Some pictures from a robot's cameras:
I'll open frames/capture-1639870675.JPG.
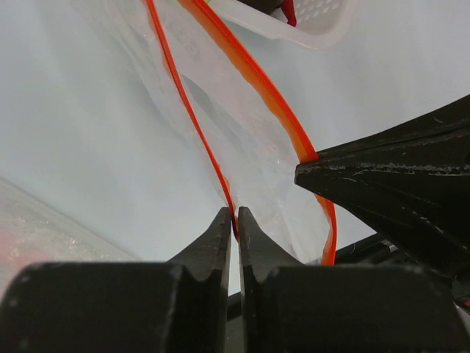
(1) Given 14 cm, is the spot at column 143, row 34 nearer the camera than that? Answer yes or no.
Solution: No
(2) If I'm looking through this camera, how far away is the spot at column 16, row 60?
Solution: Roughly 29.3 cm
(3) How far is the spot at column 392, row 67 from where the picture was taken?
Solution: Roughly 38.9 cm
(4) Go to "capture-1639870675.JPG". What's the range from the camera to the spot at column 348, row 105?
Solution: Roughly 38.4 cm
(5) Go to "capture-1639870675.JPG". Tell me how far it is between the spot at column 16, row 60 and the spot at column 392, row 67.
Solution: Roughly 45.3 cm
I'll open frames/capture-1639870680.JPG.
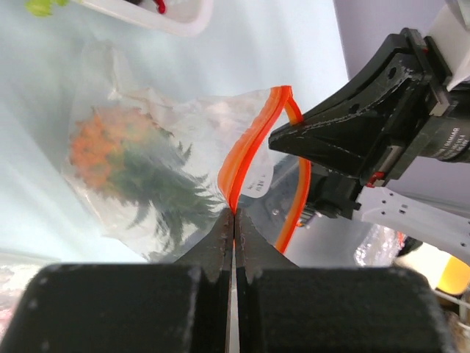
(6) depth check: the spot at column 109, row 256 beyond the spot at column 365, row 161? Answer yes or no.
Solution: Yes
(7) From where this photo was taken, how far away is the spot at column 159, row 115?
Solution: Roughly 39.4 cm
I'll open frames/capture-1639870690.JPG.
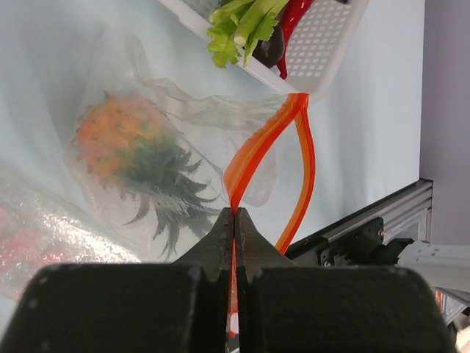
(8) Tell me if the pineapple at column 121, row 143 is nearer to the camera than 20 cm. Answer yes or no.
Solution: No
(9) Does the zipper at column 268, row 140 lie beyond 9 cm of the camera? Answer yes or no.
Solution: Yes
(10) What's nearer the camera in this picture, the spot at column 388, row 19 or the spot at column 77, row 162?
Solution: The spot at column 77, row 162
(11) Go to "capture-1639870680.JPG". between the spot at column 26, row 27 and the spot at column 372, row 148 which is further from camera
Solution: The spot at column 26, row 27
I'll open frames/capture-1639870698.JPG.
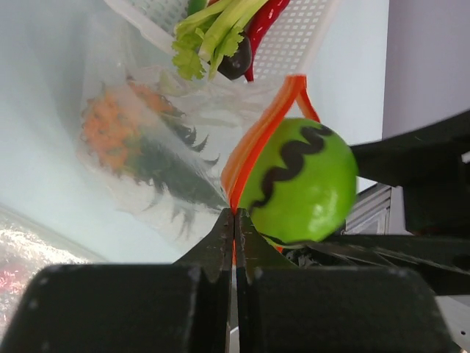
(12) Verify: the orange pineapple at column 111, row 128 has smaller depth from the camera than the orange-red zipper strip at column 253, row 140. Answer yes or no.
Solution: No
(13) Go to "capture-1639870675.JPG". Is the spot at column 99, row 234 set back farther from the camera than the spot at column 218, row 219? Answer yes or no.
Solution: Yes
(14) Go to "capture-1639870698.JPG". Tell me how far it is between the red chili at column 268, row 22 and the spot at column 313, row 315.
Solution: Roughly 45.2 cm
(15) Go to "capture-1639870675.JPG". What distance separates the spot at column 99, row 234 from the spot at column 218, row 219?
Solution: Roughly 27.3 cm
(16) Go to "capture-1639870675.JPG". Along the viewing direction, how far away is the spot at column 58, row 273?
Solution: Roughly 3.4 cm
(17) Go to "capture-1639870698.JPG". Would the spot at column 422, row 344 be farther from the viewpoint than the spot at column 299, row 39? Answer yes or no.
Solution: No
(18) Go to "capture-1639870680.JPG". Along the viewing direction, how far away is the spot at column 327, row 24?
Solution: Roughly 59.2 cm
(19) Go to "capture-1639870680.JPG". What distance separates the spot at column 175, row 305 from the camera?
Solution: Roughly 3.0 cm
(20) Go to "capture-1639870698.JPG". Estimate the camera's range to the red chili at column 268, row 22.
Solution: Roughly 41.4 cm
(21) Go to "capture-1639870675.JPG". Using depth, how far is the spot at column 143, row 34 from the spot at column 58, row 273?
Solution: Roughly 33.9 cm
